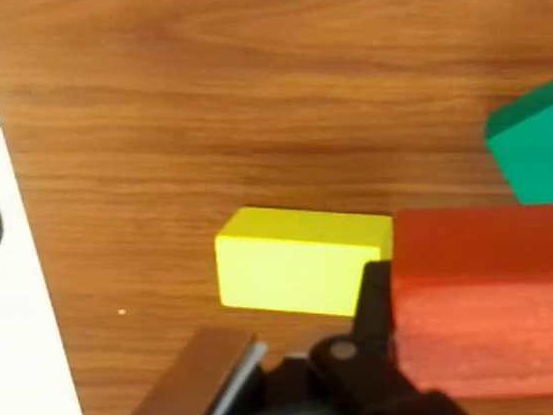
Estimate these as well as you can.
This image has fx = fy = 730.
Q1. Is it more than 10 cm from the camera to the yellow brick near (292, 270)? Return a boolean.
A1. True

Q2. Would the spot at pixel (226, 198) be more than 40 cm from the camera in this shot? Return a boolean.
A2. False

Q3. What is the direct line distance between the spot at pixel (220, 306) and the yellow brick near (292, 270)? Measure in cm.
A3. Approx. 6.4 cm.

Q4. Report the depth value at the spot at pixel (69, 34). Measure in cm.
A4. Approx. 29.0 cm.

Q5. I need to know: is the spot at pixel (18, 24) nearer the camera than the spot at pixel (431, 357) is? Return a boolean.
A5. False

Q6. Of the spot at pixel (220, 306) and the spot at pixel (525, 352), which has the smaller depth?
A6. The spot at pixel (525, 352).

